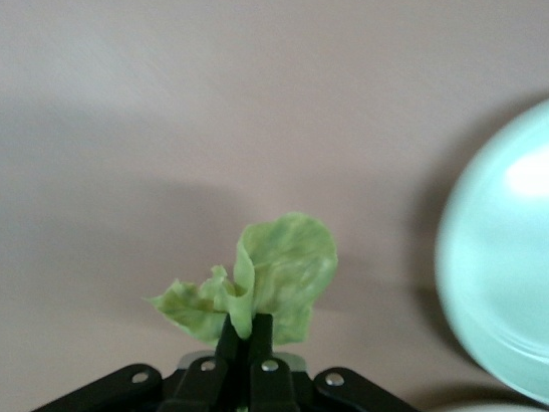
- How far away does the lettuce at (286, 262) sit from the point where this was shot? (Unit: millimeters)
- It's roughly 165 millimeters from the lens.
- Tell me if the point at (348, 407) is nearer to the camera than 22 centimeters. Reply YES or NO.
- YES.
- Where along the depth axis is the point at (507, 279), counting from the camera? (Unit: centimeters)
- Around 24.6 centimeters.
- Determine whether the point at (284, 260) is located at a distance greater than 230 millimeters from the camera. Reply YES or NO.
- NO.
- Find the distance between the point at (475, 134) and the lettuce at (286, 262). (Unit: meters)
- Around 0.159 meters.
